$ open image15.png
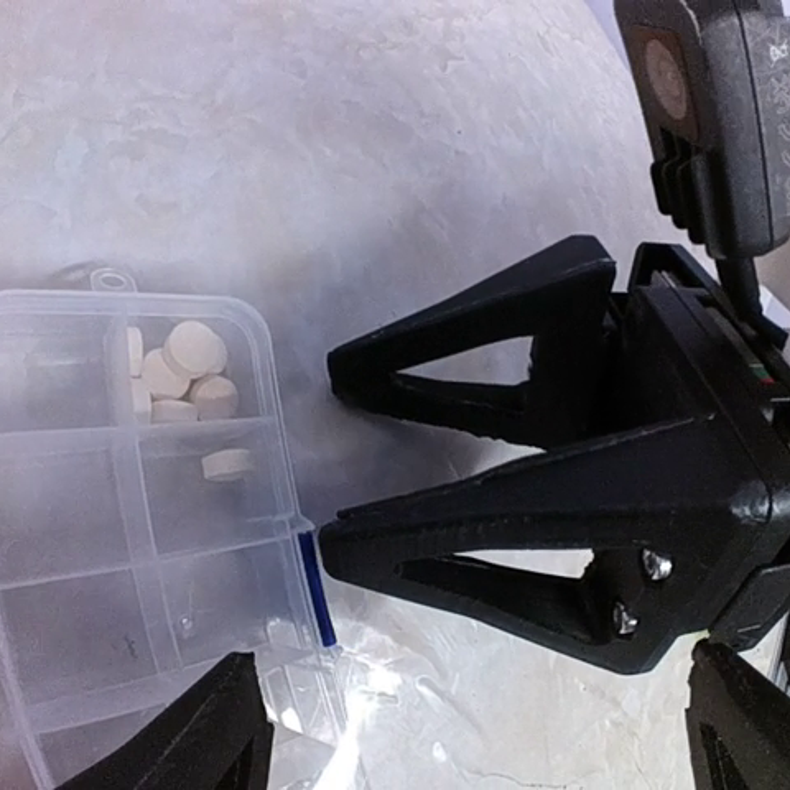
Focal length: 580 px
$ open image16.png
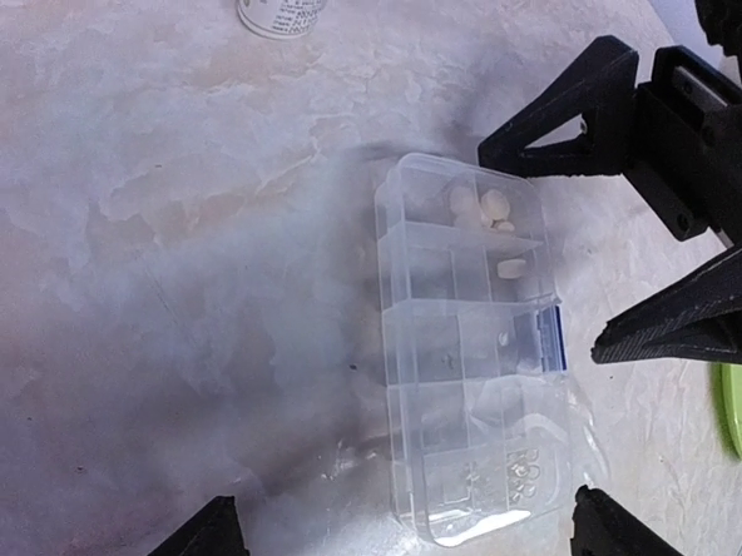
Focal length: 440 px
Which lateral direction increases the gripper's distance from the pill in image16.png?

left

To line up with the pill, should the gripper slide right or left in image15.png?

left

